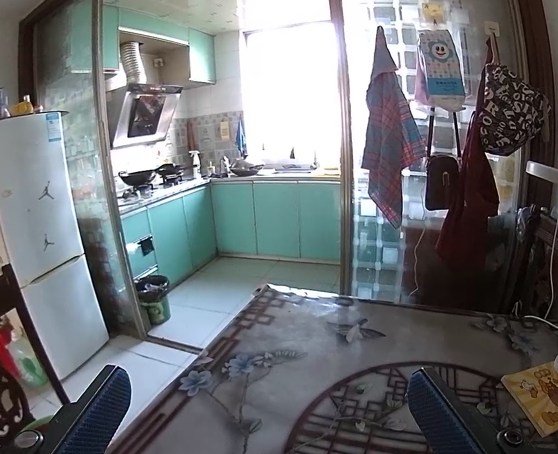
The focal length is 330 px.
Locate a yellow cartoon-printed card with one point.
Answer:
(543,397)

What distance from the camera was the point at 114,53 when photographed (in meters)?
1.954

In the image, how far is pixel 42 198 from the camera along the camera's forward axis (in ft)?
4.534

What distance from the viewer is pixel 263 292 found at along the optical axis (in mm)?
831

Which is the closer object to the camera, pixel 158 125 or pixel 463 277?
pixel 463 277

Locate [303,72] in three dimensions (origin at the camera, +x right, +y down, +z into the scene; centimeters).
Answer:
(23.8, -149.8, 296.0)

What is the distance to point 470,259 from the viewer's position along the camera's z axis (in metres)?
1.055

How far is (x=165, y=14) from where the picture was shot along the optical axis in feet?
7.487

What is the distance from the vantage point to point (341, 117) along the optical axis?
3.758 ft

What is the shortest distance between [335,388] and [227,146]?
3.191 m

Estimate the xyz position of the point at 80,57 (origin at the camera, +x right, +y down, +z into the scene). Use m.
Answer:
(-1.114, -1.020, 1.481)

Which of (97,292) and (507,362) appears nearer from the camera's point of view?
(507,362)

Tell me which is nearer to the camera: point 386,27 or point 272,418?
point 272,418

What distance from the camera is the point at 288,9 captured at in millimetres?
2549

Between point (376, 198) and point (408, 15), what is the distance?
27.31 inches

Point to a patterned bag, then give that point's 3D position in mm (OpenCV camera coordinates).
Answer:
[508, 111], at (665, -360, 755)

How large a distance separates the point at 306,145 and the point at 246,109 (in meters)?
0.725

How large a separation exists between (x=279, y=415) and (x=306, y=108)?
2.981 meters

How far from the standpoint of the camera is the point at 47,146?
4.544ft
